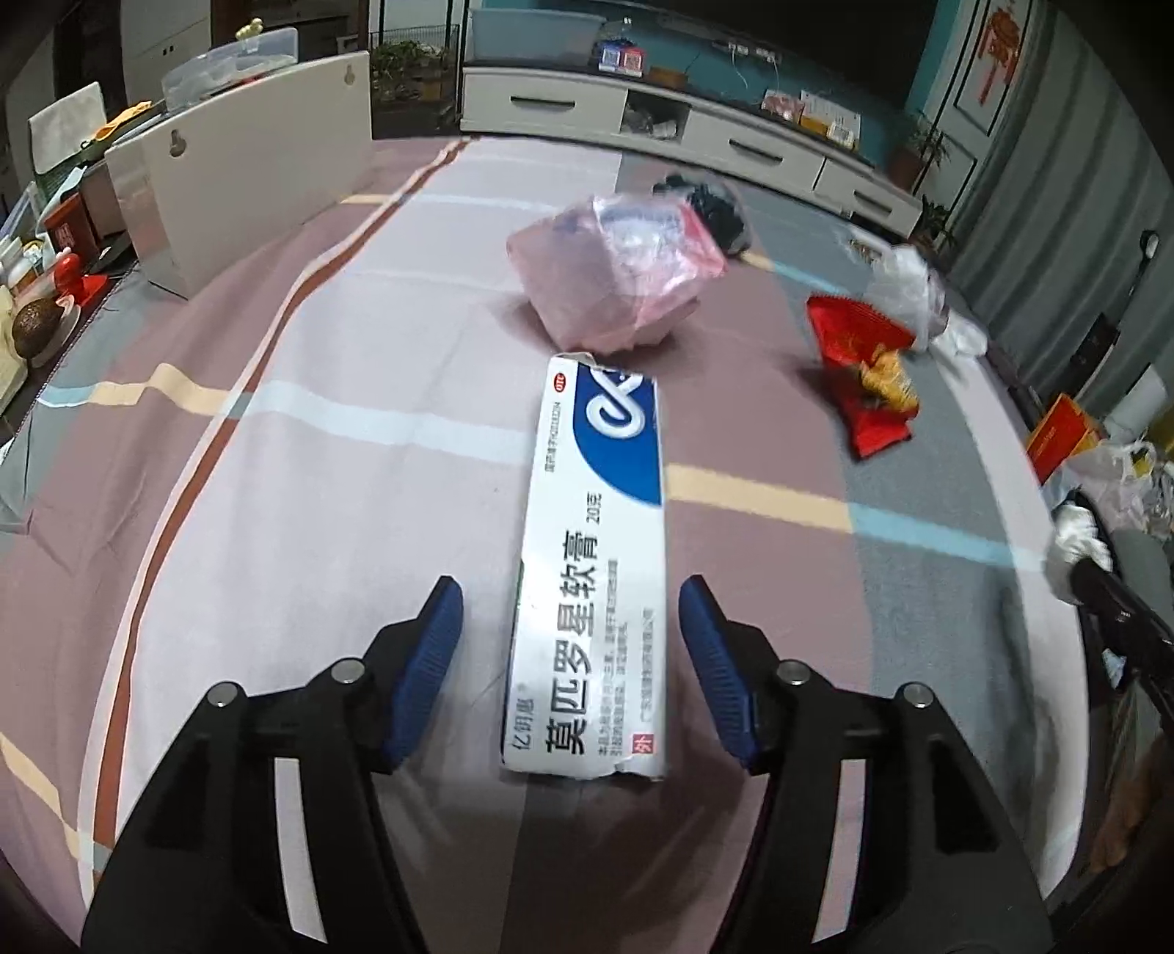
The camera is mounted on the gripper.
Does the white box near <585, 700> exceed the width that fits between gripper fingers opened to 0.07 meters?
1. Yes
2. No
2.
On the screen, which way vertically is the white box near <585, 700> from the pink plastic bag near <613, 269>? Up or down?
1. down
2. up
1.
